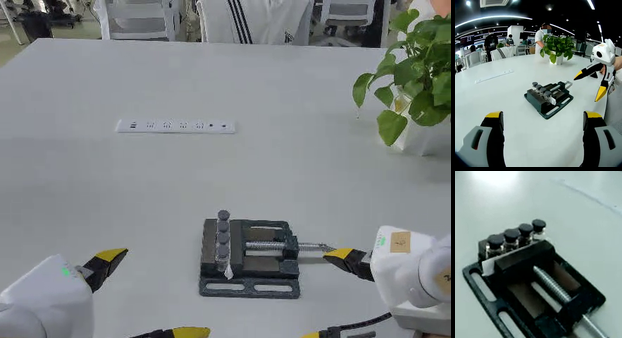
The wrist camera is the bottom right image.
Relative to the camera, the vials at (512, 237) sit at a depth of 21.4 centimeters.
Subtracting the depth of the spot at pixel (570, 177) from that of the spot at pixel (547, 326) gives -45.4 centimeters.
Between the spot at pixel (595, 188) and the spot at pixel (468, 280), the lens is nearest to the spot at pixel (468, 280).
